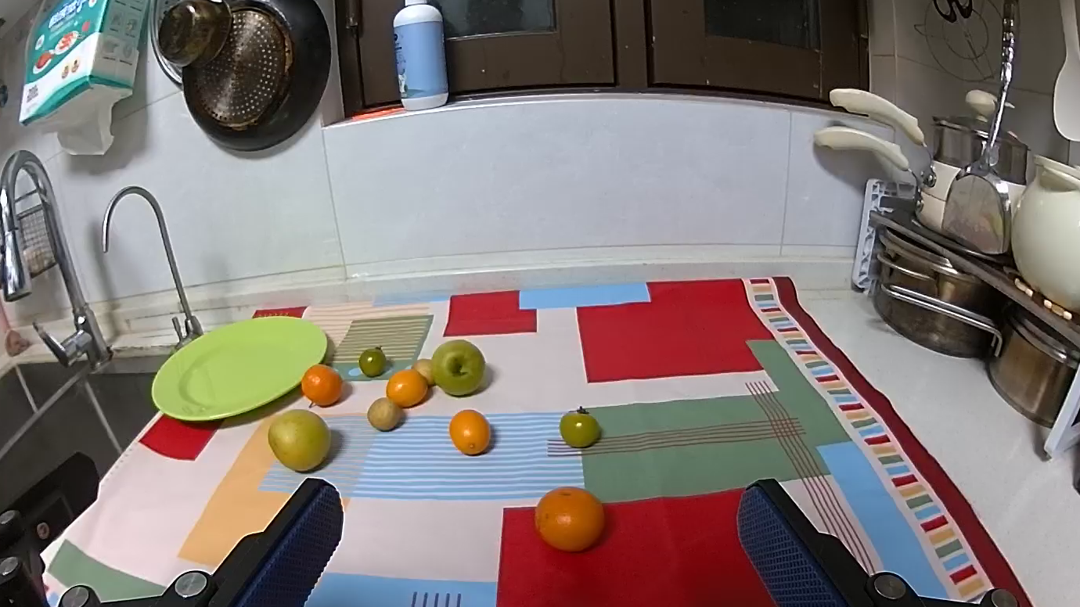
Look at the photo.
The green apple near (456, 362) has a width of 45 millimetres.
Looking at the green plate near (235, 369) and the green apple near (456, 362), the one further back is the green plate.
